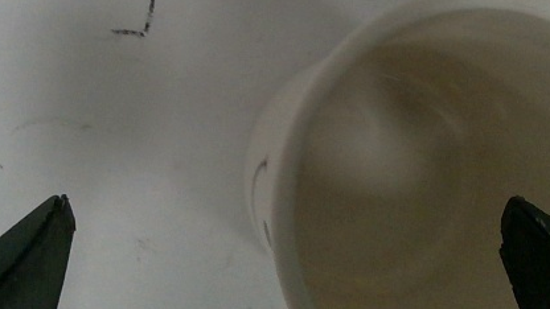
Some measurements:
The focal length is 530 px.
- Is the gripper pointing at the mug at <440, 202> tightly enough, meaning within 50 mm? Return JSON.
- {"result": false}
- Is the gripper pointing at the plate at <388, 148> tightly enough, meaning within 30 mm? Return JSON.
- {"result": false}
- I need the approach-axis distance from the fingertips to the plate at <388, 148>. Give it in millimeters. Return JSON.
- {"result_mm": 72}
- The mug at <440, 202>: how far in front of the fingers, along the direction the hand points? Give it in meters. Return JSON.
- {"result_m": 0.062}
